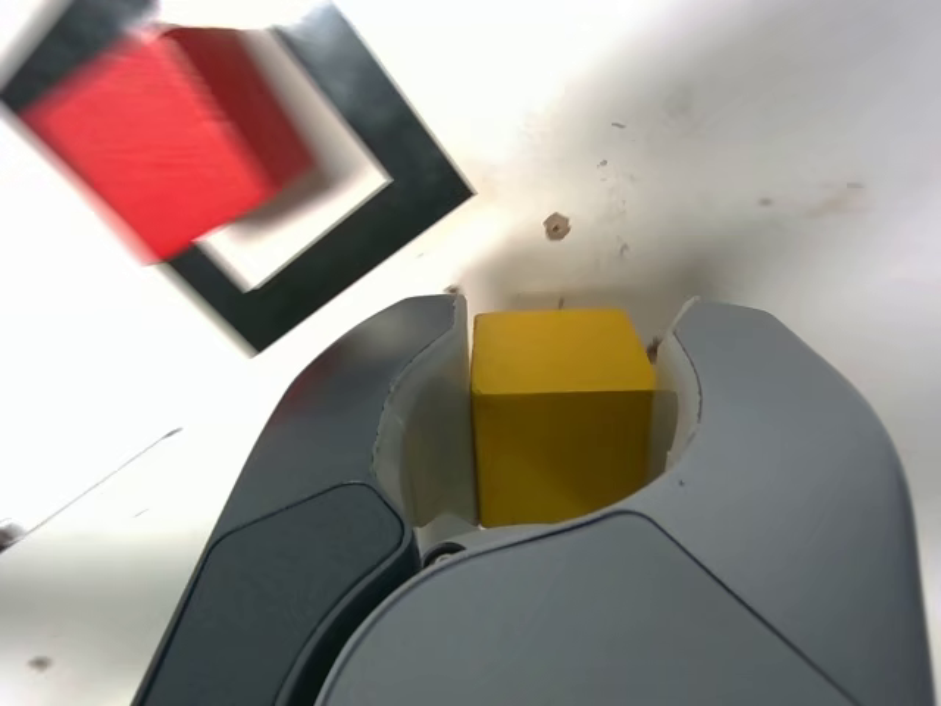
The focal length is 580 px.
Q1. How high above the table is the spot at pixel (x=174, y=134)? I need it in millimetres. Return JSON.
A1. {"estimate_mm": 41}

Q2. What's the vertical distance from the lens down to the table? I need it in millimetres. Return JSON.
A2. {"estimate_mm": 171}

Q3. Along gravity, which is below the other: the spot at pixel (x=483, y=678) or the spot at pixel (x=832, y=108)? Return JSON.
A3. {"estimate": "spot at pixel (x=832, y=108)"}

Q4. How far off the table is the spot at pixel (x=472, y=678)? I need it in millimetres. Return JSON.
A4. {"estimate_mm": 142}

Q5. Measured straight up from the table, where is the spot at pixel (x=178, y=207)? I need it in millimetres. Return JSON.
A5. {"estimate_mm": 41}

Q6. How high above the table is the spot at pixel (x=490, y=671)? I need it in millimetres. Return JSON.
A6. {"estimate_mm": 142}

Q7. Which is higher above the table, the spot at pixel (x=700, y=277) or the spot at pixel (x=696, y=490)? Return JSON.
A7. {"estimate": "spot at pixel (x=696, y=490)"}

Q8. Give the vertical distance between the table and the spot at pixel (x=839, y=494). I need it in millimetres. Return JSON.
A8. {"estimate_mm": 123}

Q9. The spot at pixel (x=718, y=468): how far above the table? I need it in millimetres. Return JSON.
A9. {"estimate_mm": 118}

